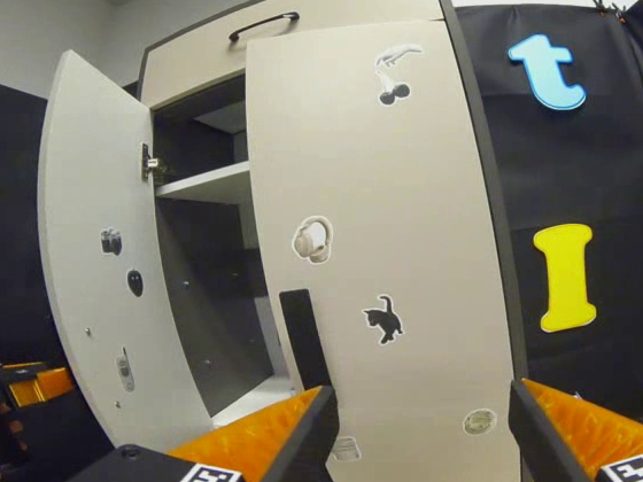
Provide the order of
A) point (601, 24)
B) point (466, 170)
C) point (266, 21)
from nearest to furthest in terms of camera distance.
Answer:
1. point (466, 170)
2. point (266, 21)
3. point (601, 24)

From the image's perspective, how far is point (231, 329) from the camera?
27.79 inches

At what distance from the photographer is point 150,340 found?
0.492m

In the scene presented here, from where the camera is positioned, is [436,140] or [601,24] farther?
[601,24]

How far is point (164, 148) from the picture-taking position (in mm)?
591

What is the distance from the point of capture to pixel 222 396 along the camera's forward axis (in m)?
0.613

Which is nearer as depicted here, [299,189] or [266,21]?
[299,189]

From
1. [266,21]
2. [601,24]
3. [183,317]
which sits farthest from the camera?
[601,24]

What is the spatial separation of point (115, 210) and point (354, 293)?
1.179ft

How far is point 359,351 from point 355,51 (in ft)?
1.355

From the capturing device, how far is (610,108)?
74.7 centimetres

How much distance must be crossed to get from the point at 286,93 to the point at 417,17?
0.218 metres

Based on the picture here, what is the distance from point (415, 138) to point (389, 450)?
45.0 centimetres

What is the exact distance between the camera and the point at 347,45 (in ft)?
1.328

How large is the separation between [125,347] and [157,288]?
0.123 meters

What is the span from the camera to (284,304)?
0.409 metres

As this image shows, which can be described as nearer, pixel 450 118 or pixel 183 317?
pixel 450 118

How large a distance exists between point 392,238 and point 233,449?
0.331 m

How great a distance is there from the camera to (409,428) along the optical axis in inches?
15.89

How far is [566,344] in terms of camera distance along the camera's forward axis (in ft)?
2.728

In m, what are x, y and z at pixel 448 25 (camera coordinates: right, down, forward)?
(0.151, -0.327, 0.392)

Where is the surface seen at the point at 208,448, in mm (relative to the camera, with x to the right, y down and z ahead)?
(-42, 76, 100)

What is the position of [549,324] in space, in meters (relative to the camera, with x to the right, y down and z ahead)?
(0.608, 0.273, 0.846)
